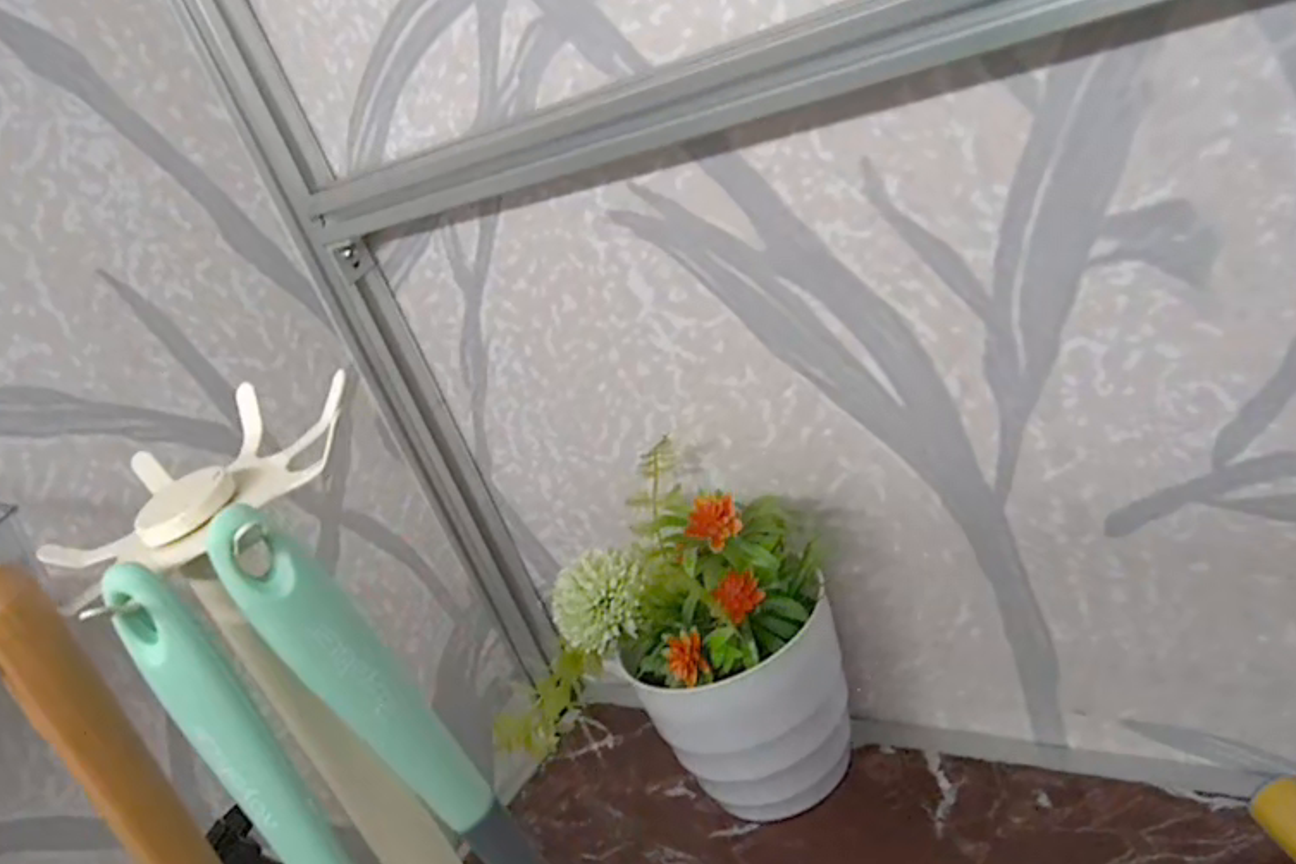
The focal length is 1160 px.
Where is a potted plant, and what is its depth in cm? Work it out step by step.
Location: (704, 606)
Edge pixels: (556, 581), (843, 691)
Span in the image = sqrt((843 - 556)**2 + (691 - 581)**2) = 307 px
Physical span ~ 17.7 cm
Distance from the camera = focal length * physical span / span in the image = 1160 * 17.7 / 307 = 66.9 cm
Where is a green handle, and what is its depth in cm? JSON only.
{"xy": [303, 613], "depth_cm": 27.3}
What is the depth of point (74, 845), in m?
0.700
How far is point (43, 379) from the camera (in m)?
0.685
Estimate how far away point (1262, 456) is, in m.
0.520
